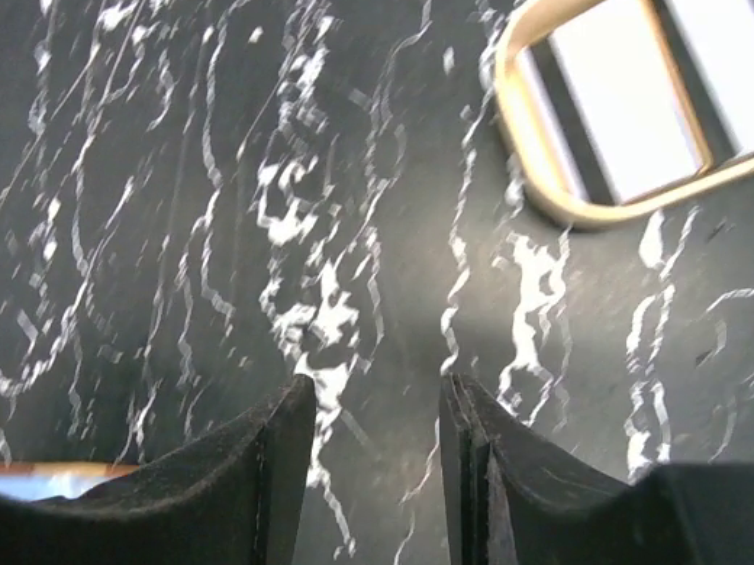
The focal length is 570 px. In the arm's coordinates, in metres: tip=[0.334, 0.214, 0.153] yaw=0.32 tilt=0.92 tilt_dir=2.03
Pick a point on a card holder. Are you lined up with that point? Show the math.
Card holder: pixel (656, 86)
Where the gripper would land if lowered vertically: (431, 360)
Error right in the picture ≈ 0.099 m
Error up in the picture ≈ 0.118 m
Picture right, in the arm's axes = (cos(yaw), sin(yaw)) = (cos(0.32), sin(0.32)) = (0.949, 0.315)
Picture up, in the arm's axes = (-sin(yaw), cos(yaw)) = (-0.315, 0.949)
Move = error right × picture right + error up × picture up = 0.099 × (0.949, 0.315) + 0.118 × (-0.315, 0.949) = (0.057, 0.143) m
New position = tip + move = (0.334, 0.214) + (0.057, 0.143) = (0.391, 0.357) m
Distance to move = √(0.057² + 0.143²) = 0.154 m
Lined up (within 0.02 m)? 0.154 ≥ 0.02, so no
